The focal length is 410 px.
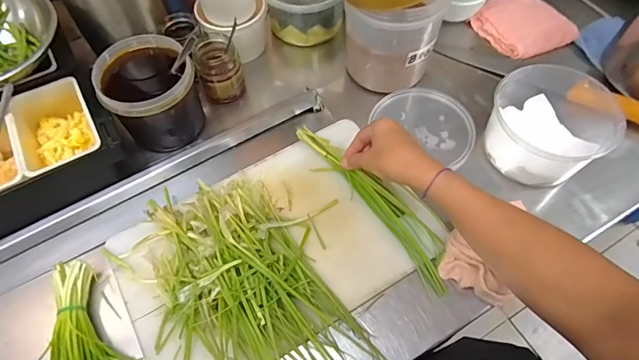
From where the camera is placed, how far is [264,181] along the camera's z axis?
54.3 cm

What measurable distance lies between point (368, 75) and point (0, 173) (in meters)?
0.522

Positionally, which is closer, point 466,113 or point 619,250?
point 466,113

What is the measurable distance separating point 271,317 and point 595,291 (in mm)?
299

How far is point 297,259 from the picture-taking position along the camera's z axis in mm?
481

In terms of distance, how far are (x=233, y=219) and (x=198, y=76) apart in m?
0.239

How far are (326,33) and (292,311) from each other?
17.99 inches

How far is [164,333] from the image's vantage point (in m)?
0.445

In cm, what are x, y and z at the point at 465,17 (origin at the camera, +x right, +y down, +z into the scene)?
(24.9, -27.7, 69.9)

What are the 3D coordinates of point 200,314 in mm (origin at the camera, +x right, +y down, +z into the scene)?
(-133, 149, 446)

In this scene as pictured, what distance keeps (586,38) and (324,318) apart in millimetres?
623

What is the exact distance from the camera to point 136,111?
20.38 inches

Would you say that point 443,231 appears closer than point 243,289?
No

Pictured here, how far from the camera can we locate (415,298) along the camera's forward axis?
1.560 feet

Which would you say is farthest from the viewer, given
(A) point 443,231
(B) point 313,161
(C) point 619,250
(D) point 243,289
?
(C) point 619,250

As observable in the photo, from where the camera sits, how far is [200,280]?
1.454ft

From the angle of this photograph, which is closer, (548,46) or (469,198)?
(469,198)

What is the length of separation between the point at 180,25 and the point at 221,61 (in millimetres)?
89

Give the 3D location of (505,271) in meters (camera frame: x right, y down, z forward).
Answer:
(0.171, 0.084, 0.377)

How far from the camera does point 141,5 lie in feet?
1.939

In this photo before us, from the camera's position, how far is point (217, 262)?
45.4 centimetres

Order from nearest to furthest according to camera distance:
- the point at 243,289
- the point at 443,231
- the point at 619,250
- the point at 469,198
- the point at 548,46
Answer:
the point at 469,198, the point at 243,289, the point at 443,231, the point at 548,46, the point at 619,250

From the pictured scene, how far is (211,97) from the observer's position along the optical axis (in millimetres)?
616
